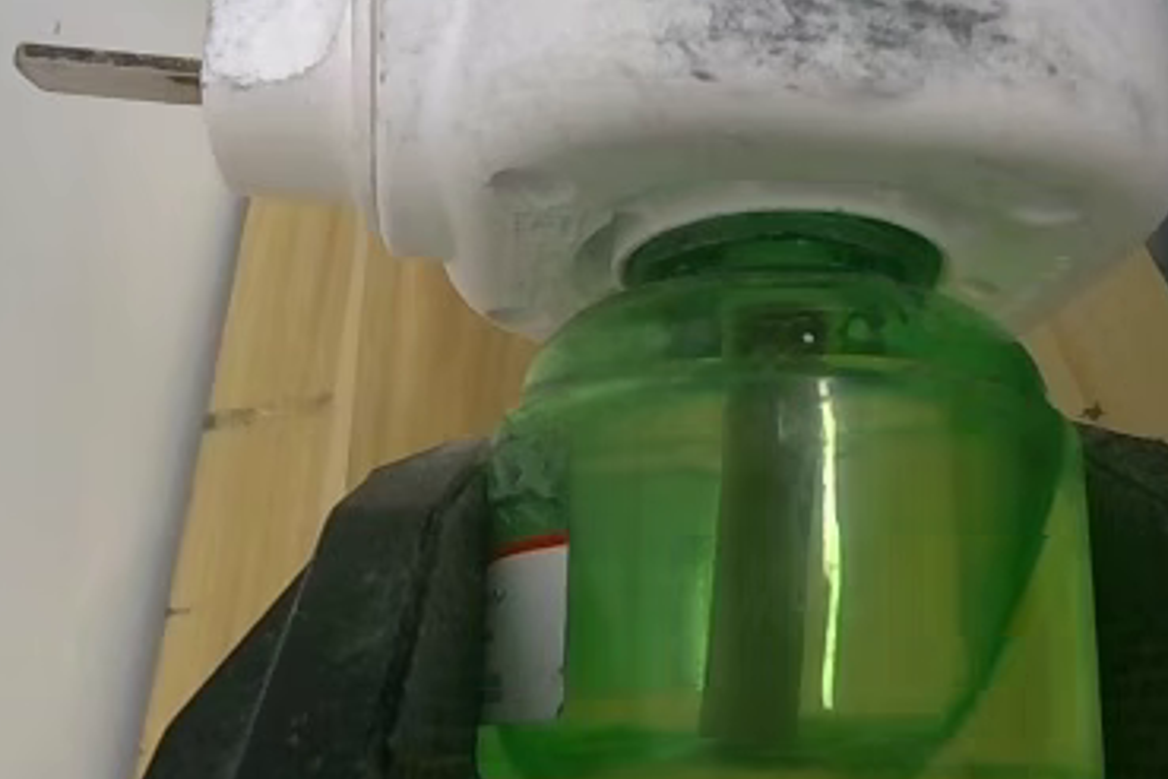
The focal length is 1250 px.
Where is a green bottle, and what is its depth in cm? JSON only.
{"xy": [786, 486], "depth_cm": 7.3}
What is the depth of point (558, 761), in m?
0.076
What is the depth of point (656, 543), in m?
0.075
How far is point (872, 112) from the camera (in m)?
0.067
